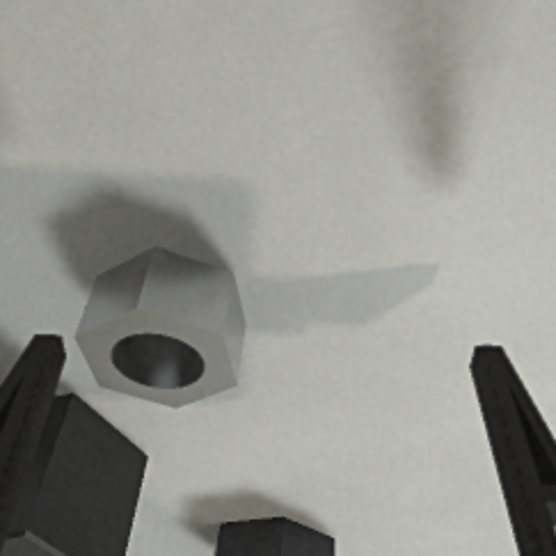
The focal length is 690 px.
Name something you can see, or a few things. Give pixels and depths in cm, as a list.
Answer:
- block (67,509): 15.4 cm

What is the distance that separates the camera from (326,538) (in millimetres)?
207

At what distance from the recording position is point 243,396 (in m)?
0.158

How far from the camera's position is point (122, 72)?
0.096 m

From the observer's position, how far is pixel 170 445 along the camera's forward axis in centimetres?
17.7
